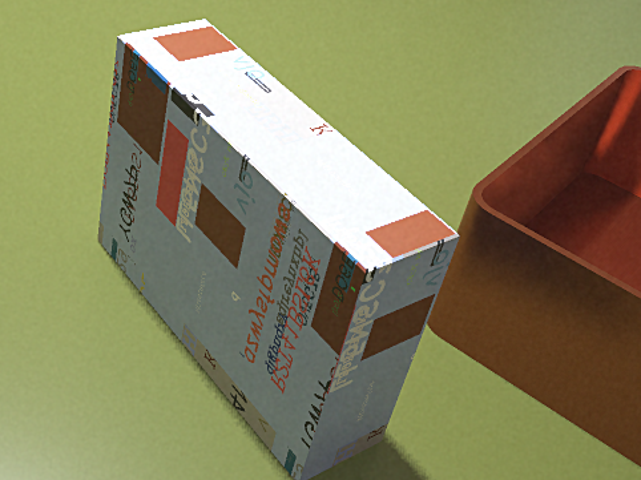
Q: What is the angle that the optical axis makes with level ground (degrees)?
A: About 38 deg.
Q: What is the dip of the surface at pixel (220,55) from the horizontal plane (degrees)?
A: About 0 deg.
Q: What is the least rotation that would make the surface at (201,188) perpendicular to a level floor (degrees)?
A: About 0 deg.
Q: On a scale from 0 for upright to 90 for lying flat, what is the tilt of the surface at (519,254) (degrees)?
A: About 0 deg.
